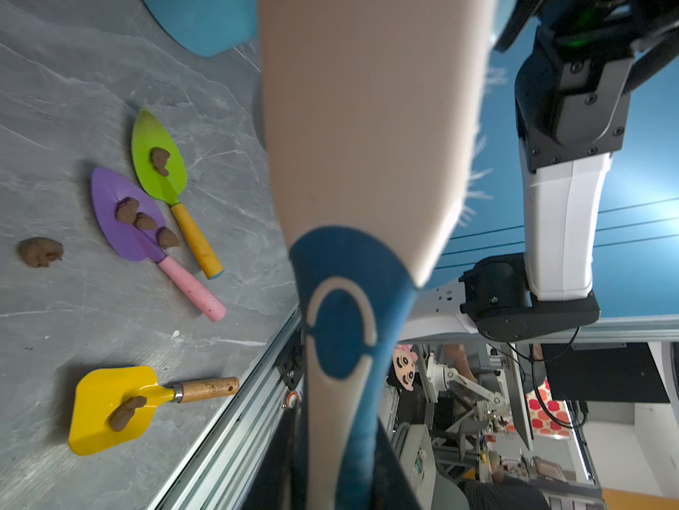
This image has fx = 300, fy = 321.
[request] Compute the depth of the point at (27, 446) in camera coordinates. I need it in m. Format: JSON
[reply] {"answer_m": 0.253}
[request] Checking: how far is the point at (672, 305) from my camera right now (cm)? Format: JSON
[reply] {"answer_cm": 66.4}
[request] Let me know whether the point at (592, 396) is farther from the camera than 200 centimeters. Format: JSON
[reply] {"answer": false}
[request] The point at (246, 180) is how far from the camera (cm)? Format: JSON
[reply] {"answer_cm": 53.6}
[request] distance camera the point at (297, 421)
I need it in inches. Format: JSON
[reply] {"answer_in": 3.4}
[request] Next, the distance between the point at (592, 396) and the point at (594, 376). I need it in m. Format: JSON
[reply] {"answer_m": 0.048}
